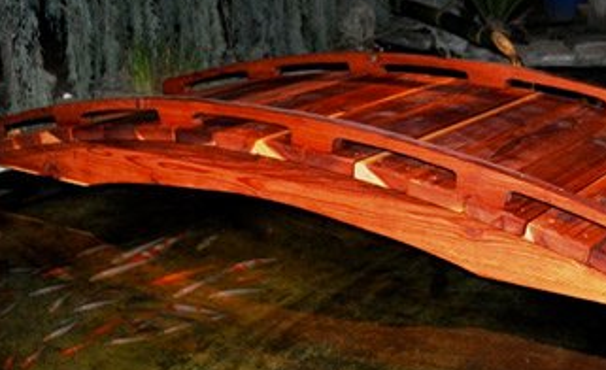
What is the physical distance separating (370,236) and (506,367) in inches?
57.7

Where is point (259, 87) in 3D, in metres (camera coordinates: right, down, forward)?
(-0.27, -0.61, 5.29)

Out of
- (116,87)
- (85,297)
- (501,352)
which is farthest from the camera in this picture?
(116,87)

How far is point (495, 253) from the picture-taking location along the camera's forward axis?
137 inches

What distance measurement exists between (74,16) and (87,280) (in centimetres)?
272

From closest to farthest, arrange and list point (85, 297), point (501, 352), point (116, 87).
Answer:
point (501, 352) → point (85, 297) → point (116, 87)

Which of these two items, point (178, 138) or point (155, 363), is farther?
point (178, 138)

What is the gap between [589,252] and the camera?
3228 millimetres

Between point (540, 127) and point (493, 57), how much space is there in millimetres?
4563

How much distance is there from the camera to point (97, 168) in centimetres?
488

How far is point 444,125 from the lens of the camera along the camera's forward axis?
430 cm

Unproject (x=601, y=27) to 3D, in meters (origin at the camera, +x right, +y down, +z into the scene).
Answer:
(3.61, -1.90, 9.87)

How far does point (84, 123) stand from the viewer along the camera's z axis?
16.7ft

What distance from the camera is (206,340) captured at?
11.9 ft

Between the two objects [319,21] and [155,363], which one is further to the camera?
[319,21]

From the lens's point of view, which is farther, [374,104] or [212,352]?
[374,104]

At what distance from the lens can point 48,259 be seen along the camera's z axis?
14.8 ft

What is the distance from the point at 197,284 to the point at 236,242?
503mm

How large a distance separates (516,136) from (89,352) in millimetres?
2222

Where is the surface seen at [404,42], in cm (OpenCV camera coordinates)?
(112, -156, 918)

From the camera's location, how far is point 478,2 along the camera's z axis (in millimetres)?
9600

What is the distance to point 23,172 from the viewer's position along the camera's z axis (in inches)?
225

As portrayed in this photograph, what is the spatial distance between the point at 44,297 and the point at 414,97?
2.20 metres
